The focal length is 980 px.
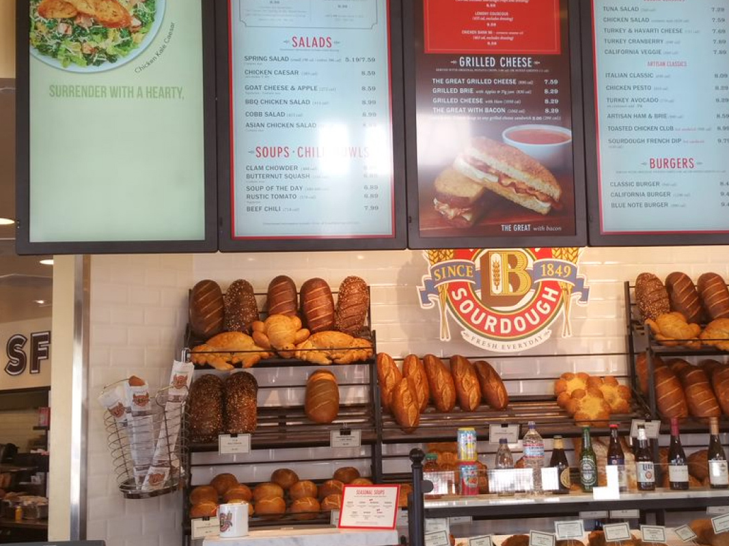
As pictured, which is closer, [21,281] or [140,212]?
[140,212]

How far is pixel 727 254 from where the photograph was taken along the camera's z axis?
223 inches

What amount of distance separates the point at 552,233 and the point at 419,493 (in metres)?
0.95

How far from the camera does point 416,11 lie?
3.24m

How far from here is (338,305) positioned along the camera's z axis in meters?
5.26

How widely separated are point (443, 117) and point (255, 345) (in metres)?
2.17

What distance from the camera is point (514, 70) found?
127 inches

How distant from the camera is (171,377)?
4.72 meters

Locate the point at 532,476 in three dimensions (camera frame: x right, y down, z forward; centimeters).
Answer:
(58, 70, 334)

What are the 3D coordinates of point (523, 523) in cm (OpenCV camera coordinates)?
(88, 140, 540)

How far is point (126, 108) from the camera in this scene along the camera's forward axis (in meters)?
3.14

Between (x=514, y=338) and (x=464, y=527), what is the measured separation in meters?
1.06

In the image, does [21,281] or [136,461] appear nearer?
[136,461]

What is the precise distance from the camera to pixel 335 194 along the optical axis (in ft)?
10.3

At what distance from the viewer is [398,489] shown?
11.7 feet

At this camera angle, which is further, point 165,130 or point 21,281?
point 21,281

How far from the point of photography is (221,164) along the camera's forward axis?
10.2ft

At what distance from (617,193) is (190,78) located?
1.44 metres

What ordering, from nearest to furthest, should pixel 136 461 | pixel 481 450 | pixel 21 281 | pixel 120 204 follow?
1. pixel 120 204
2. pixel 136 461
3. pixel 481 450
4. pixel 21 281

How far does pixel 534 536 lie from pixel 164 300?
2593mm

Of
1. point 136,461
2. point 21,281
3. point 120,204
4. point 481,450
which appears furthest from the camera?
point 21,281

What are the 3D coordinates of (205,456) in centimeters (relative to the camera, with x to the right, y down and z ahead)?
(-85, 98, 527)

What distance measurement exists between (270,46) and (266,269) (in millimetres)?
2461
